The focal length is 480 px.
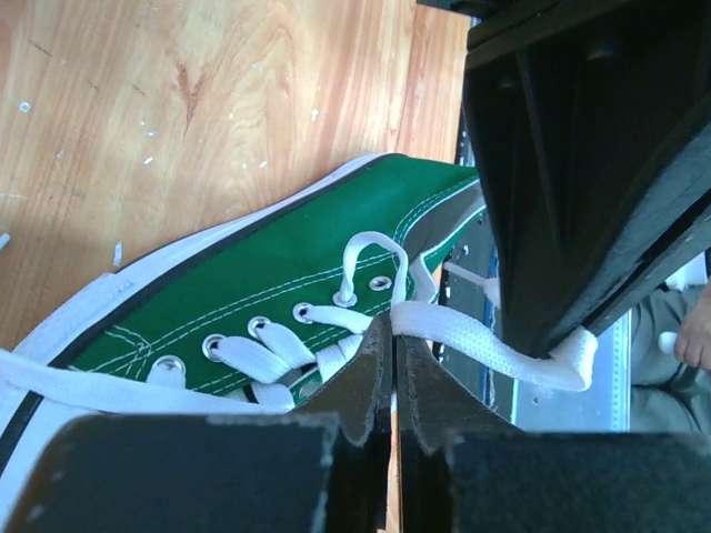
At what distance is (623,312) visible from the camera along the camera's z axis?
0.368ft

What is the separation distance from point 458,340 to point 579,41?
0.071 m

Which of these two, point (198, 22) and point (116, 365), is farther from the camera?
point (198, 22)

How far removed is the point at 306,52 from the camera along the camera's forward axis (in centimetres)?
25.6

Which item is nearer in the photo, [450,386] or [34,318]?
[450,386]

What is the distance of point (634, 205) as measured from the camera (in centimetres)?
8.1

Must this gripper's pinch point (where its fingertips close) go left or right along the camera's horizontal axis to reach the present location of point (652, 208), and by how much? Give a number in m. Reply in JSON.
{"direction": "right", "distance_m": 0.041}

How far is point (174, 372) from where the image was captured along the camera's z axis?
0.498 feet

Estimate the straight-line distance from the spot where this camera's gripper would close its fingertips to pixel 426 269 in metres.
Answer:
0.065

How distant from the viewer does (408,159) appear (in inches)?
9.95

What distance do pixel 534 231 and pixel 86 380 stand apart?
0.127 m

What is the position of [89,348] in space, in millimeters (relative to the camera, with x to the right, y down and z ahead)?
(-77, 24, 147)

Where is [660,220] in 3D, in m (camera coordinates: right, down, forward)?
(0.057, -0.009, 0.085)

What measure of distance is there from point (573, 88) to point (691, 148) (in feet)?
0.124

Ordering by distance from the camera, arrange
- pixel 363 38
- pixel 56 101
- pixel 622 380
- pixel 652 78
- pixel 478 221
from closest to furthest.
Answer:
pixel 652 78 < pixel 56 101 < pixel 363 38 < pixel 478 221 < pixel 622 380

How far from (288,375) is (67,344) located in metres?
0.066

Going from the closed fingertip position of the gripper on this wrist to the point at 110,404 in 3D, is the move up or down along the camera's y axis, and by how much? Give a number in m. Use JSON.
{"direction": "down", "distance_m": 0.019}

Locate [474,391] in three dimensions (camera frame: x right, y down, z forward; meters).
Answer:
(0.094, 0.098, 0.367)

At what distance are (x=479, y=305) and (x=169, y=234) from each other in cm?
25.7

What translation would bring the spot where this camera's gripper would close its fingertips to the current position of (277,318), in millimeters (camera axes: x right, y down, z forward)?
(-41, 0, 30)

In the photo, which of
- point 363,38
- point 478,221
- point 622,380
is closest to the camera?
point 363,38

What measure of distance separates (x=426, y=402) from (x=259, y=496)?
0.185ft

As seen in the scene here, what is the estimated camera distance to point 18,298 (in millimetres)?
160

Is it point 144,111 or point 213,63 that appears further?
point 213,63

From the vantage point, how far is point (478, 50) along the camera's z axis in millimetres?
112

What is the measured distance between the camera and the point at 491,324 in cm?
38.7

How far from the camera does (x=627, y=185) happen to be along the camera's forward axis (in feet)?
0.293
